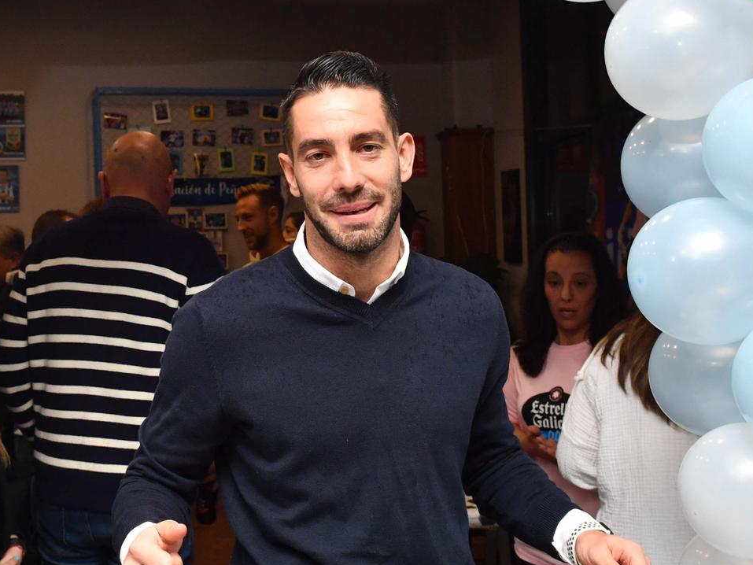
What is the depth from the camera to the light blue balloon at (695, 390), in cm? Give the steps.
Edges: (699, 344), (699, 435)
True size across the view ≈ 15.9 cm
Size in pixels = 435 − 344 = 91 px
Focal length ≈ 1050 px
Distance from the camera = focal length × true size / size in pixels = 1050 × 15.9 / 91 = 183.5 cm
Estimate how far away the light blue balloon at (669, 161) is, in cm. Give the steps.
Edges: (650, 116), (650, 217)
True size across the view ≈ 18.5 cm
Size in pixels = 217 − 116 = 101 px
Distance from the camera = focal length × true size / size in pixels = 1050 × 18.5 / 101 = 192.3 cm
